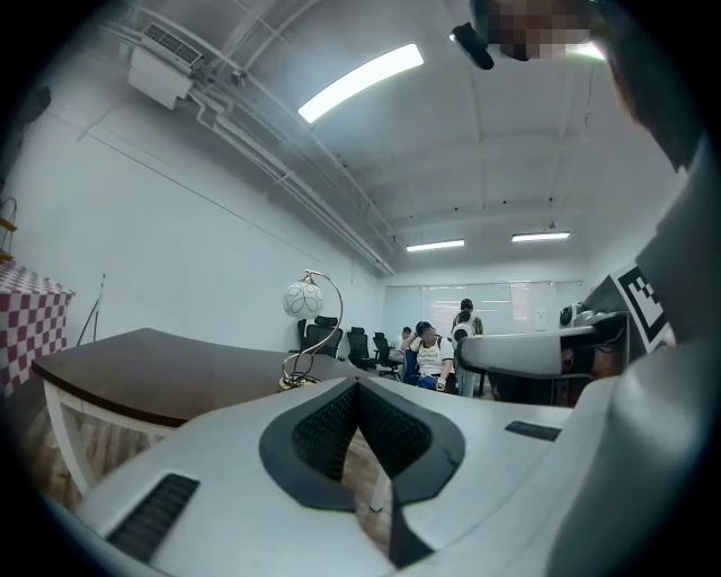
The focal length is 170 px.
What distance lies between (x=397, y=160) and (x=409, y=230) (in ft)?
5.206

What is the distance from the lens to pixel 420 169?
7.727ft

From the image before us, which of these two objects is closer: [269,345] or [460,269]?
[269,345]

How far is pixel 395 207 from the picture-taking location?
3385 millimetres

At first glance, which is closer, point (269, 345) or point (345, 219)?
point (269, 345)

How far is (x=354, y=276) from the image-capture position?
3809 mm

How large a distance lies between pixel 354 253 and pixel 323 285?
4.123 feet

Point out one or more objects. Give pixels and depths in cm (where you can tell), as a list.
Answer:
- tabletop (148, 362)
- lamp (303, 299): 46.2 cm

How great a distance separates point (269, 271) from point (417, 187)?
9.457 ft

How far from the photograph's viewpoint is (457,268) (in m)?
3.814

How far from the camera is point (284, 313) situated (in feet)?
7.611

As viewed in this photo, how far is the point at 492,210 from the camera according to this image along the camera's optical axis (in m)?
2.679

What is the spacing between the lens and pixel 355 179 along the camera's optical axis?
2.794m

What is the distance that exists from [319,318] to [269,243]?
4.086 ft

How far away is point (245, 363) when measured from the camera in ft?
1.967

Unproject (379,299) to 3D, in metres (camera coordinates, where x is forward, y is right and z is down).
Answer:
(4.694, 0.519, 0.263)

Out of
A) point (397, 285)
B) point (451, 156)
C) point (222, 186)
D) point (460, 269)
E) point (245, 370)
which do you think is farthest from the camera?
point (397, 285)

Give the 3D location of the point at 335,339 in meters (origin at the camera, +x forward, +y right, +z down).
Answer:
(2.193, -0.336, 0.666)
